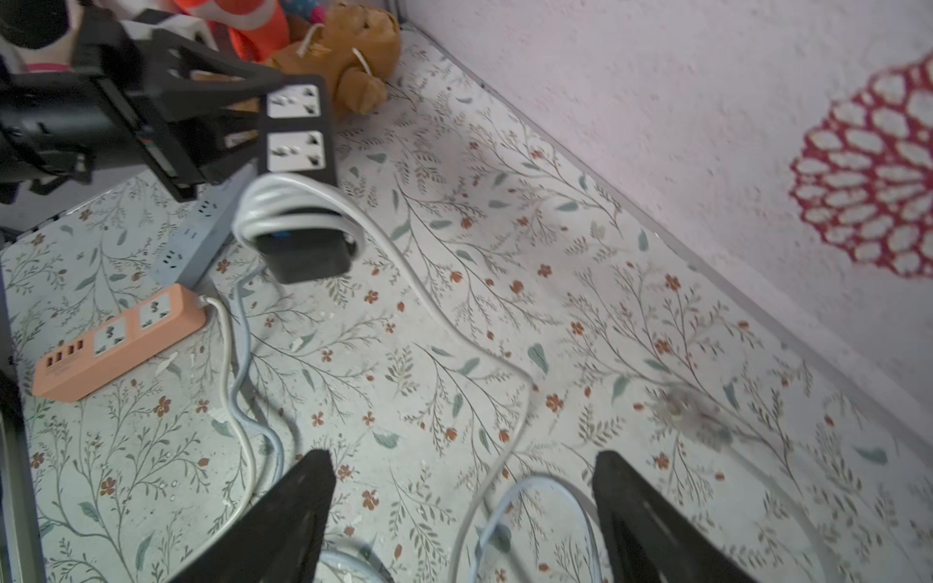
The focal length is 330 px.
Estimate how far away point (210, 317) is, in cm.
40.3
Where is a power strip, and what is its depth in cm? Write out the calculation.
Position in the image: (85, 363)
Opposite edges: (103, 324), (129, 370)
Size in the image = √((129 − 103)² + (370 − 324)²) = 53 px
True size ≈ 5.6 cm
Depth = focal length × true size / size in the image = 330 × 5.6 / 53 = 34.9 cm
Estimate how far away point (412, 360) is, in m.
0.366
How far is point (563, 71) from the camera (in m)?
0.437
